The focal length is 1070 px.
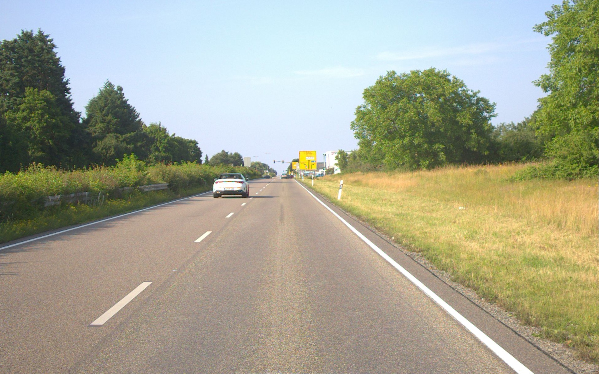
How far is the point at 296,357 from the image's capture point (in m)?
8.67

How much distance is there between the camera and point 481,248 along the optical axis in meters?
20.3

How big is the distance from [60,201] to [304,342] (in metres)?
22.0

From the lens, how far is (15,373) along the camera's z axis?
316 inches

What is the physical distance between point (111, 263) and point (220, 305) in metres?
5.56

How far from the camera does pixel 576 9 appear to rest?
173 feet

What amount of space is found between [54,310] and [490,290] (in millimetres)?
5513

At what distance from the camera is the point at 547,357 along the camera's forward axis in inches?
349

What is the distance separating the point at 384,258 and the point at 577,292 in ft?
17.6

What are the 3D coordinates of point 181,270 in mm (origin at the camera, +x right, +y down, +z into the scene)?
(-1734, 1304, 15949)

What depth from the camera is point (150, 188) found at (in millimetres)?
49016

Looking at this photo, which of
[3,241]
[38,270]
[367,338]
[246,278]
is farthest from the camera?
[3,241]

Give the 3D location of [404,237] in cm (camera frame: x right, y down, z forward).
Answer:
(242, 123, 2427)

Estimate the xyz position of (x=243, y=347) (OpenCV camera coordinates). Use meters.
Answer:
(-0.47, 1.41, 9.26)

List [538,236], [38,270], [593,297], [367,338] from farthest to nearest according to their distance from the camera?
[538,236] → [38,270] → [593,297] → [367,338]

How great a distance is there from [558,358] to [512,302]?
3.50 metres

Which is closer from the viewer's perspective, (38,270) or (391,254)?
(38,270)

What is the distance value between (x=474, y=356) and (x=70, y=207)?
79.1ft

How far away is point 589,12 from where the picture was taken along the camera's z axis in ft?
165

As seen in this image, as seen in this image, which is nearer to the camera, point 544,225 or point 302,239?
point 302,239

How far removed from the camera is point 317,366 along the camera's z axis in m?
8.40

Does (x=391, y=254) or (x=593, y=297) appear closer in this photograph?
(x=593, y=297)

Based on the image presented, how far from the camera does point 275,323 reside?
10664 millimetres
